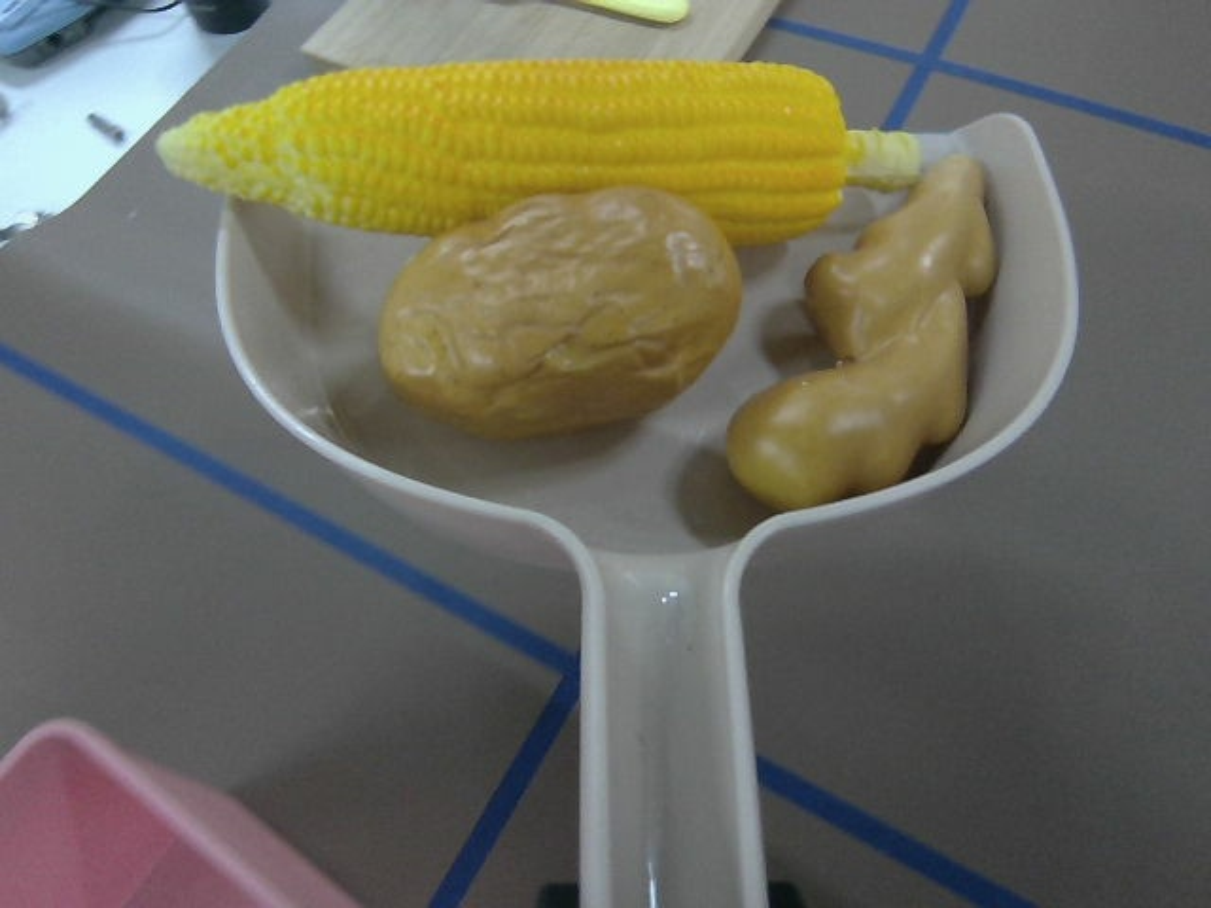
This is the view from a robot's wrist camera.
### Would the potato near (564, 313) go between two walls 100 millimetres apart?
Yes

### Along the viewing direction, how far away is the potato near (564, 313)? Report lengths in mm. Just the number.
191

### How long does the potato near (564, 313) measure from end to end? Report lengths in mm. Just the number.
83

